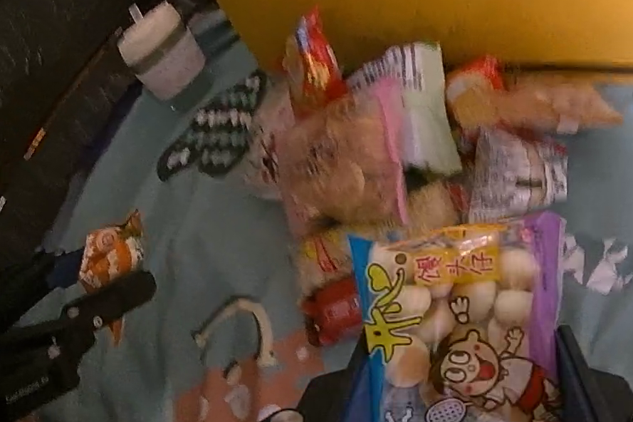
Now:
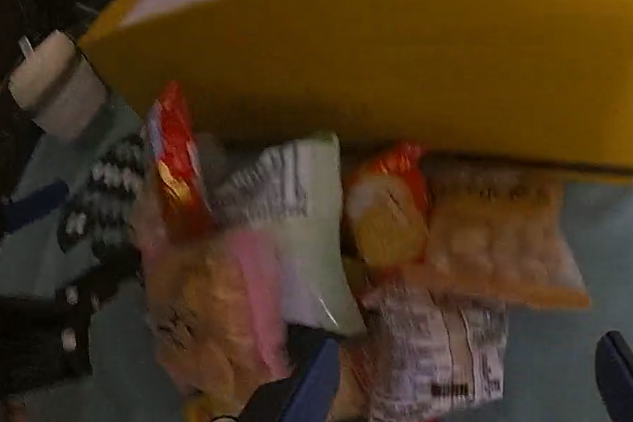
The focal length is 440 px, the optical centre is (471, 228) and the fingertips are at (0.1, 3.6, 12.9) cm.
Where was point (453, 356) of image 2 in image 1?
[530, 162]
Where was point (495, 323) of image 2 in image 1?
[558, 155]
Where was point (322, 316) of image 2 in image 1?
[429, 156]
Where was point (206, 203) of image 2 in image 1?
[343, 82]
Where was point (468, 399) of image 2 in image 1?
[543, 194]
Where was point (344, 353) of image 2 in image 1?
[445, 186]
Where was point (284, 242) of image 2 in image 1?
[405, 103]
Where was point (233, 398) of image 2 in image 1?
[361, 203]
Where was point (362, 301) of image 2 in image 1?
[460, 146]
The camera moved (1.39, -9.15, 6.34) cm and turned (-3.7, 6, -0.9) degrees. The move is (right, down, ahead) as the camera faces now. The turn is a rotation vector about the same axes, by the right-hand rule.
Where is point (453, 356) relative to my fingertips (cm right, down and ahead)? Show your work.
In image 1: (530, 162)
Lens distortion: small
Without the rotation = (530, 162) rotated by (3.7, -6, 0.9) degrees = (485, 134)
Shift in y = 134 - 356 = -222 px
Pixels from centre = 134 - 228 = -94 px
Depth = (focal length · move down - pixels from centre · move ahead) / shift = (440 · (-9.15) - (-94) · 6.34) / (-222) = (-4026 - (-595.96)) / (-222) = -3430.04 / (-222) = 15.5 cm
Right of the camera ≈ -0.6 cm
Down from the camera ≈ 4.7 cm
Offset = (right, down, depth) - fingertips = (-0.6, 4.7, 15.5) - (0.1, 3.6, 12.9) = (-0.7, 1.1, 2.6) cm
Between the fingers? no
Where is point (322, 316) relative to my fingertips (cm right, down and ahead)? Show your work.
In image 1: (429, 156)
Lens distortion: small
Without the rotation = (429, 156) rotated by (3.7, -6, 0.9) degrees = (382, 124)
Shift in y = 124 - 316 = -192 px
Pixels from centre = 124 - 228 = -104 px
Depth = (focal length · move down - pixels from centre · move ahead) / shift = (440 · (-9.15) - (-104) · 6.34) / (-192) = (-4026 - (-659.36)) / (-192) = -3366.64 / (-192) = 17.5 cm
Right of the camera ≈ -6.3 cm
Down from the camera ≈ 3.7 cm
Offset = (right, down, depth) - fingertips = (-6.3, 3.7, 17.5) - (0.1, 3.6, 12.9) = (-6.4, 0.1, 4.6) cm
Between the fingers? no
